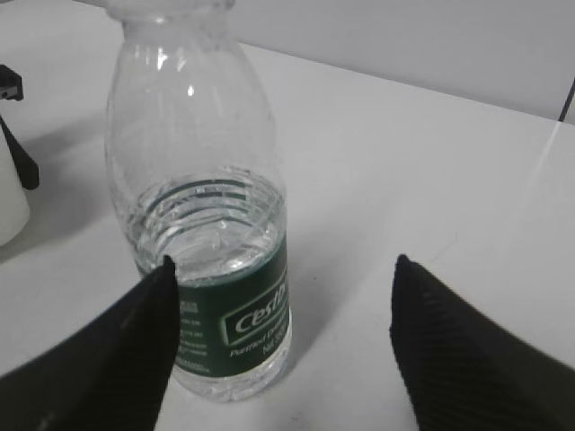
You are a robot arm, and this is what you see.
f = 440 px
> In the wrist view, how should the gripper be shifted to sit in line with the bottle at (x=199, y=189)?
(a) right 2.8 centimeters and up 1.5 centimeters
(b) left 2.8 centimeters and up 1.5 centimeters
(b)
> Estimate depth: the bottle at (x=199, y=189).
(a) 14.8 centimeters
(b) 7.0 centimeters
(a)
